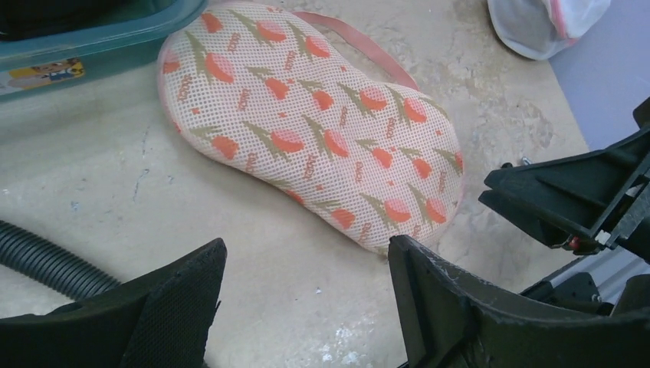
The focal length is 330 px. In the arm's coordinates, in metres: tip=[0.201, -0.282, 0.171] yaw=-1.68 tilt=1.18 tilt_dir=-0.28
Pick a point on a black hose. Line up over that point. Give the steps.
Black hose: pixel (32, 256)
Where the gripper would land: (251, 268)
Gap right in the picture ≈ -0.149 m
Gap up in the picture ≈ 0.001 m
Picture right, in the arm's axes = (cos(yaw), sin(yaw)) = (cos(-1.68), sin(-1.68)) = (-0.109, -0.994)
Picture up, in the arm's axes = (-sin(yaw), cos(yaw)) = (0.994, -0.109)
Move = gap right · picture right + gap up · picture up = -0.149 · (-0.109, -0.994) + 0.001 · (0.994, -0.109) = (0.017, 0.148) m
Target = tip + move = (0.201, -0.282) + (0.017, 0.148) = (0.218, -0.134) m
Length of the move = √(0.017² + 0.148²) = 0.149 m
Already lined up (within 0.02 m)? 0.149 ≥ 0.02, so no
